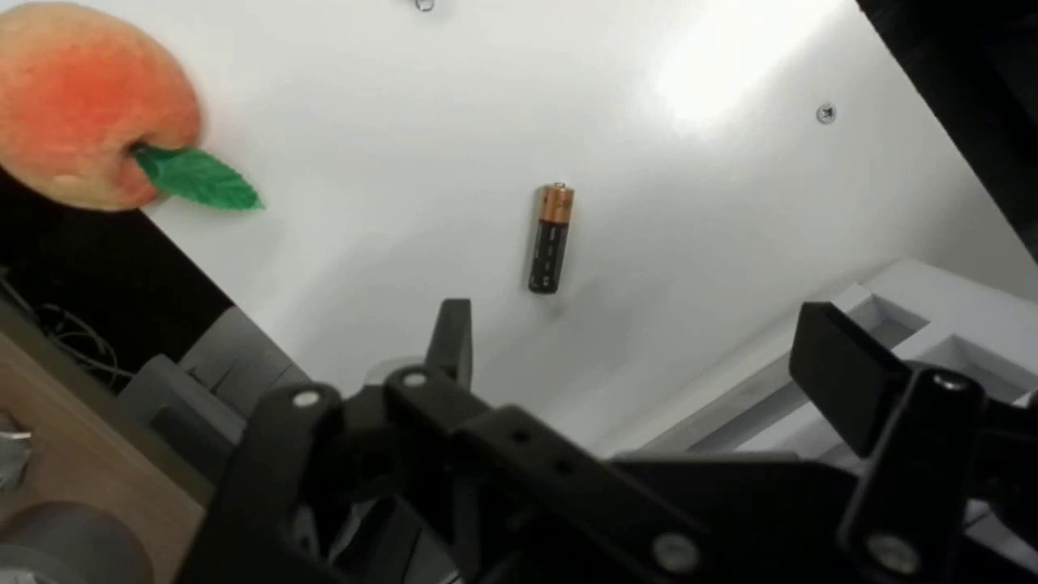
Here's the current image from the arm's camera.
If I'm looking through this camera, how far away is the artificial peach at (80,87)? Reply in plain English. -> Estimated at 20.2 cm.
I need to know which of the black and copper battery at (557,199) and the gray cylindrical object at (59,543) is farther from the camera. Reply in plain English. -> The gray cylindrical object is more distant.
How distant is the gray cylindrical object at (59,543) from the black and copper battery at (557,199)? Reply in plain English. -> 40.4 cm
